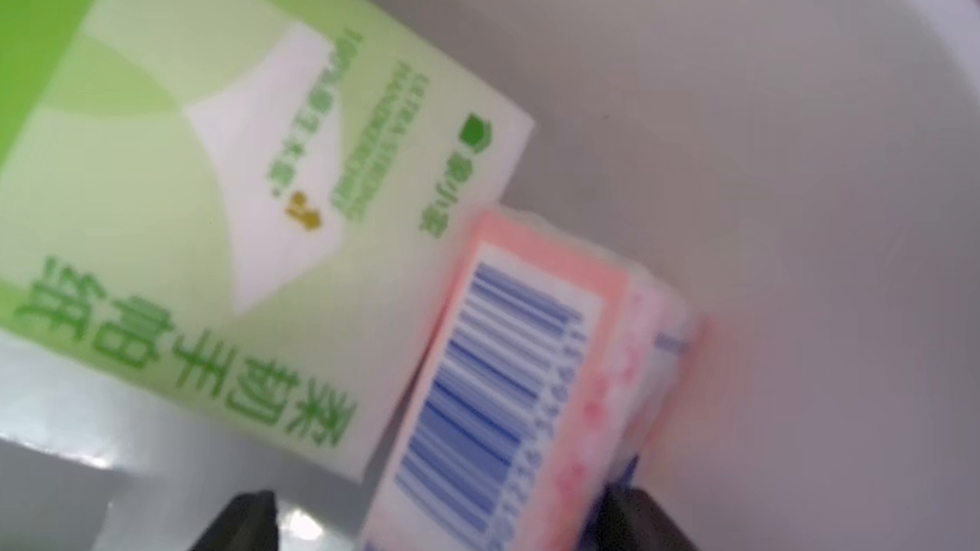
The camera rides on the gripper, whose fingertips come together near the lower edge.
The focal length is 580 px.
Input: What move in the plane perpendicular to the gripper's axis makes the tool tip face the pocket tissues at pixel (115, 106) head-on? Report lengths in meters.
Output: left: 0.042, up: 0.065
